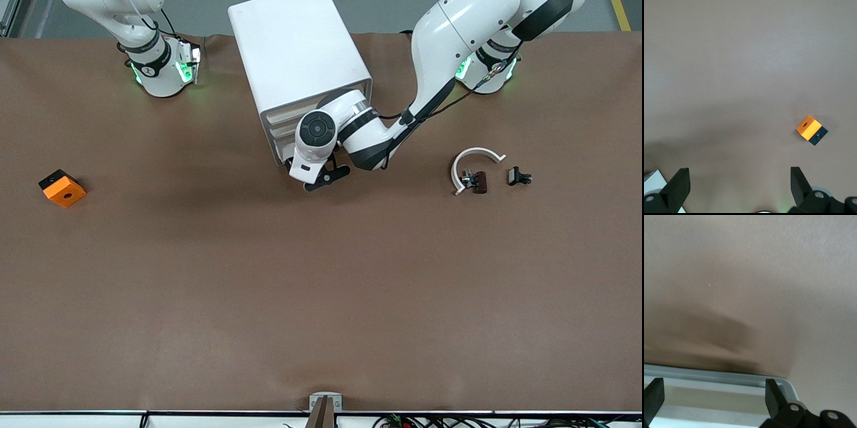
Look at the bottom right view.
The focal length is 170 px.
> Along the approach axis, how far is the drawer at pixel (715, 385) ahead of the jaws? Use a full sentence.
The approach depth from the fingertips to the drawer at pixel (715, 385) is about 2.0 in.
